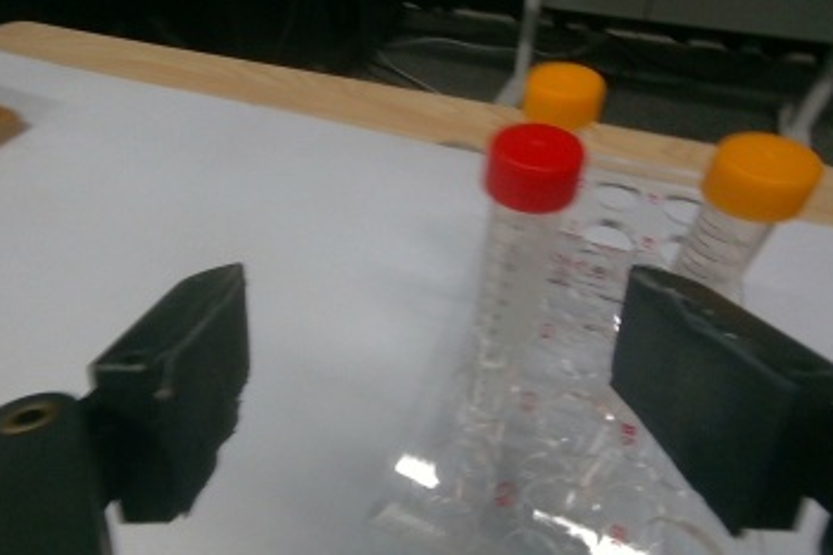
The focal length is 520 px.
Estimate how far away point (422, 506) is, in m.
0.180
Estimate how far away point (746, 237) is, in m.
0.120
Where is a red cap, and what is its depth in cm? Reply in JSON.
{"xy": [536, 153], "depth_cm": 10.8}
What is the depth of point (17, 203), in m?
0.314
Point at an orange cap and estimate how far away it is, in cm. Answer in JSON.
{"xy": [765, 172], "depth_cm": 11.1}
